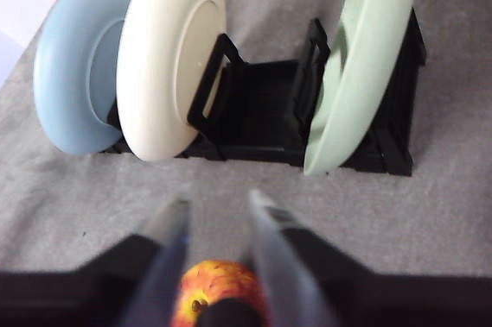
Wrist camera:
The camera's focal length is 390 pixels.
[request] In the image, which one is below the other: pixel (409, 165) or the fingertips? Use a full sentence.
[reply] The fingertips appear below pixel (409, 165) in the image.
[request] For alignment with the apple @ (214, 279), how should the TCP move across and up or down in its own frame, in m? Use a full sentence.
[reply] To center the apple @ (214, 279) on the tool axis, the gripper moves 0.006 m left and 0.130 m down.
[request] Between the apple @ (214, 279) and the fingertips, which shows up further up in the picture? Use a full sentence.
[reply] In the picture, the fingertips appear further up.
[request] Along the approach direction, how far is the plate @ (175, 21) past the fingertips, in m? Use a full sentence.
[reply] Only counting the approach direction, the plate @ (175, 21) is forward of the fingertip plane by 0.201 m.
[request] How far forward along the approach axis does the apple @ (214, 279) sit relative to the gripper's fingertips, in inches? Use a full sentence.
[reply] Along where the gripper points, the separation between its tips and the apple @ (214, 279) is 4.4 in.
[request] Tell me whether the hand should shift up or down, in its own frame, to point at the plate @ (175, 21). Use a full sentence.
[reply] In the end effector's frame, pointing straight at the plate @ (175, 21) requires the gripper to move up.
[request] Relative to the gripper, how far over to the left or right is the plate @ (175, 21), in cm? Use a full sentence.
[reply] The sideways correction needed to align the end effector with the plate @ (175, 21) is 3.6 cm left.
